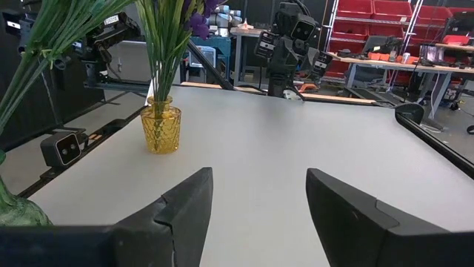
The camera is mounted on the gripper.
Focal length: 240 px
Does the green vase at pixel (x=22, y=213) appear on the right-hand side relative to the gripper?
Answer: No.
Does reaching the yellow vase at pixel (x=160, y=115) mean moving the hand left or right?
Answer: Left.
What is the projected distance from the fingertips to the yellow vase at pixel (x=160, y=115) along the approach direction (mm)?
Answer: 322 mm.
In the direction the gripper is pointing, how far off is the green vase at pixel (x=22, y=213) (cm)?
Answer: 6.8 cm.
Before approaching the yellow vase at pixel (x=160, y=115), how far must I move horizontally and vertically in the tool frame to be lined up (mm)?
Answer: Left by 153 mm; down by 64 mm.
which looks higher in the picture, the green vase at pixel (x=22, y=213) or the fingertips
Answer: The fingertips.
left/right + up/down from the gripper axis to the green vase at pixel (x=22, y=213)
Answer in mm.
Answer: Left by 194 mm; down by 78 mm.
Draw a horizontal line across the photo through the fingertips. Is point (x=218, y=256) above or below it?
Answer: Below.
